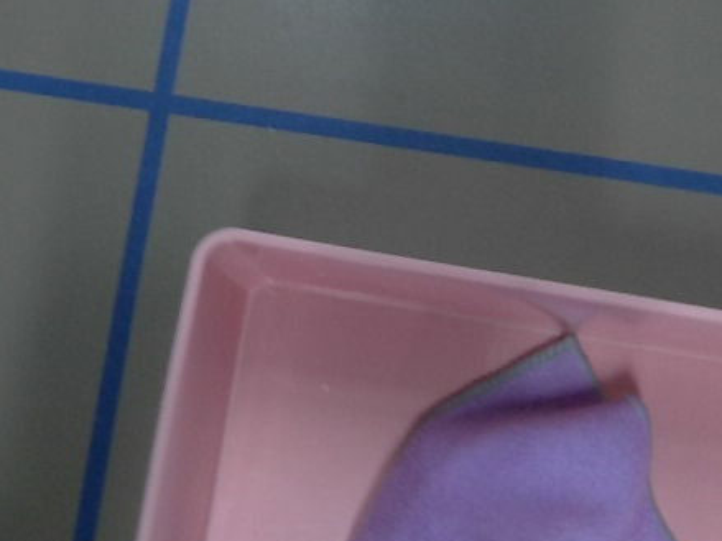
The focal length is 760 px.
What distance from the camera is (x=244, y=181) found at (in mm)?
372

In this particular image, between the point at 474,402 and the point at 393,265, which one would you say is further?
the point at 474,402

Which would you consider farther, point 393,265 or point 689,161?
point 689,161

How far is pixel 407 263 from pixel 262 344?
100 mm

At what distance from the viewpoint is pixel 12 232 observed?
14.33 inches

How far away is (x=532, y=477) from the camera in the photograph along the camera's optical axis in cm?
35.2

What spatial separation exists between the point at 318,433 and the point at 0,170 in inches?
7.96

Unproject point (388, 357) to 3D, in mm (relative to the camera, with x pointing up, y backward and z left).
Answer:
(-42, -369, -13)

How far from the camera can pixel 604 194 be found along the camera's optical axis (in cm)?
38.2

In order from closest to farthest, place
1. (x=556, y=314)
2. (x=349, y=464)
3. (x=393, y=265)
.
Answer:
(x=393, y=265), (x=556, y=314), (x=349, y=464)

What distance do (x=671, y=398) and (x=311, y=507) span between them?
0.18m

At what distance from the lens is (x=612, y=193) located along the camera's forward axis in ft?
1.25

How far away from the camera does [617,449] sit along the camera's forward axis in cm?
35.5

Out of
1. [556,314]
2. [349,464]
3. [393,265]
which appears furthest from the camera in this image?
[349,464]

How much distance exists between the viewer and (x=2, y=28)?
371mm

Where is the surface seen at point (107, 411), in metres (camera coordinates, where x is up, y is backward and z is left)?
(-0.068, -0.360, 0.121)

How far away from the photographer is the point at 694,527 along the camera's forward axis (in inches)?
14.26

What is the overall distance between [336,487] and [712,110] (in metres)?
0.27

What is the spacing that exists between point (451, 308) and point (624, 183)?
10.8 cm

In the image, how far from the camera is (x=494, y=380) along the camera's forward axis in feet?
1.20

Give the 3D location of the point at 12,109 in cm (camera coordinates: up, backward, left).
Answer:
(8.0, -36.9, 17.4)

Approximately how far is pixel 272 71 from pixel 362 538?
0.23m

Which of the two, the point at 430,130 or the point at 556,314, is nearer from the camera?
the point at 556,314
